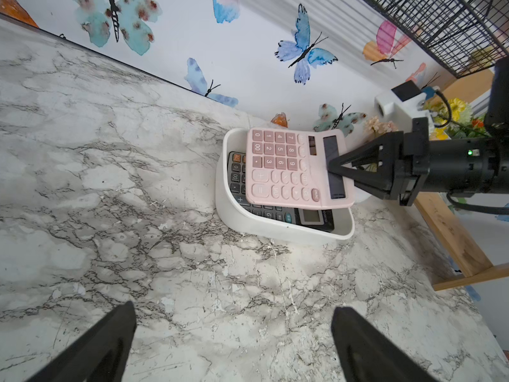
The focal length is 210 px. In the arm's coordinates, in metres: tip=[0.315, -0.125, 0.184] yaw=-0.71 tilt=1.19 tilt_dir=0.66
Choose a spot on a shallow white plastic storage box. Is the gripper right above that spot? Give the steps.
Shallow white plastic storage box: pixel (255, 224)
Where the gripper would land: (158, 349)
Gap right in the picture ≈ 0.094 m
Gap up in the picture ≈ 0.131 m
Picture right, in the arm's axes = (cos(yaw), sin(yaw)) = (cos(-0.71), sin(-0.71)) = (0.758, -0.652)
Picture up, in the arm's axes = (-sin(yaw), cos(yaw)) = (0.652, 0.758)
Move = gap right × picture right + gap up × picture up = 0.094 × (0.758, -0.652) + 0.131 × (0.652, 0.758) = (0.157, 0.038) m
New position = tip + move = (0.315, -0.125) + (0.157, 0.038) = (0.472, -0.087) m
Length of the move = √(0.157² + 0.038²) = 0.162 m
Lined up (within 0.02 m)? 0.162 ≥ 0.02, so no
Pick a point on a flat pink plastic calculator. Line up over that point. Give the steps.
Flat pink plastic calculator: pixel (288, 165)
Where the gripper would land: (158, 349)
Gap right in the picture ≈ 0.113 m
Gap up in the picture ≈ 0.191 m
Picture right, in the arm's axes = (cos(yaw), sin(yaw)) = (cos(-0.71), sin(-0.71)) = (0.758, -0.652)
Picture up, in the arm's axes = (-sin(yaw), cos(yaw)) = (0.652, 0.758)
Move = gap right × picture right + gap up × picture up = 0.113 × (0.758, -0.652) + 0.191 × (0.652, 0.758) = (0.210, 0.071) m
New position = tip + move = (0.315, -0.125) + (0.210, 0.071) = (0.525, -0.054) m
Length of the move = √(0.210² + 0.071²) = 0.222 m
Lined up before the move (within 0.02 m)? 0.222 ≥ 0.02, so no
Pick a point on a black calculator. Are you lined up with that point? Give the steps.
Black calculator: pixel (315, 218)
Where the gripper would land: (158, 349)
Gap right in the picture ≈ 0.195 m
Gap up in the picture ≈ 0.160 m
Picture right, in the arm's axes = (cos(yaw), sin(yaw)) = (cos(-0.71), sin(-0.71)) = (0.758, -0.652)
Picture up, in the arm's axes = (-sin(yaw), cos(yaw)) = (0.652, 0.758)
Move = gap right × picture right + gap up × picture up = 0.195 × (0.758, -0.652) + 0.160 × (0.652, 0.758) = (0.252, -0.006) m
New position = tip + move = (0.315, -0.125) + (0.252, -0.006) = (0.567, -0.131) m
Length of the move = √(0.252² + (-0.006)²) = 0.252 m
Lined up (within 0.02 m)? 0.252 ≥ 0.02, so no
